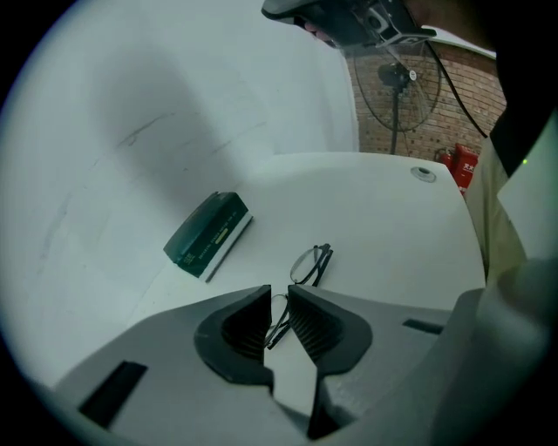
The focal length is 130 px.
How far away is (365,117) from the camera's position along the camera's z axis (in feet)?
2.92

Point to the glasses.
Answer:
[323,262]

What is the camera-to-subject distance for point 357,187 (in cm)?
25.1

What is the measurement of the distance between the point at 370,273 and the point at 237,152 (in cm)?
46.2

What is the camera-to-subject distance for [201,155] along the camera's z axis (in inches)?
12.15

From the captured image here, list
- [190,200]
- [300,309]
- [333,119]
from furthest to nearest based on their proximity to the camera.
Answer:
[333,119], [190,200], [300,309]

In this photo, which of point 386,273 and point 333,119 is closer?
point 386,273

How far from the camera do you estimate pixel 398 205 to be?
0.19 meters

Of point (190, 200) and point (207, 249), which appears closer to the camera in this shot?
point (207, 249)

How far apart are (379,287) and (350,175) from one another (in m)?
0.25

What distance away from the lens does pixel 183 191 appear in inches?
11.60

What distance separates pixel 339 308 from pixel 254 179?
1.348ft

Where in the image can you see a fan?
(398, 83)

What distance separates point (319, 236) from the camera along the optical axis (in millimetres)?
205

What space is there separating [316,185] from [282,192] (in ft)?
0.27

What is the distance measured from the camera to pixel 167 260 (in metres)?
0.28

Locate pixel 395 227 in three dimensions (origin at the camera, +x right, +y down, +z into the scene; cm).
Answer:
(18.4, 0.9, 17.0)

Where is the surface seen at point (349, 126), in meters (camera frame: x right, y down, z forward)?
(0.722, -0.995, 1.099)

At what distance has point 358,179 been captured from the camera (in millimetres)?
268
